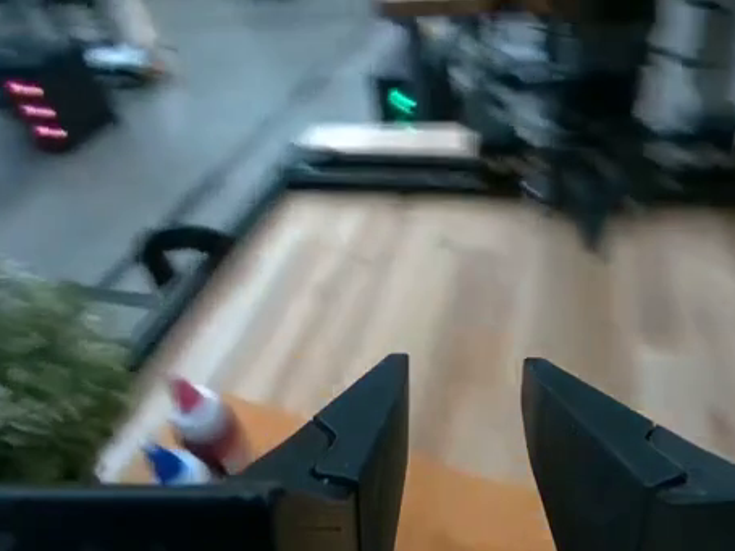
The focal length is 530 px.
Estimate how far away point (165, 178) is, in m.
2.611
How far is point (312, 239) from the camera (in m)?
0.576
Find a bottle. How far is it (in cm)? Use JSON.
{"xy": [176, 467], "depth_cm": 26.0}
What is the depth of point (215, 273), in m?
0.546
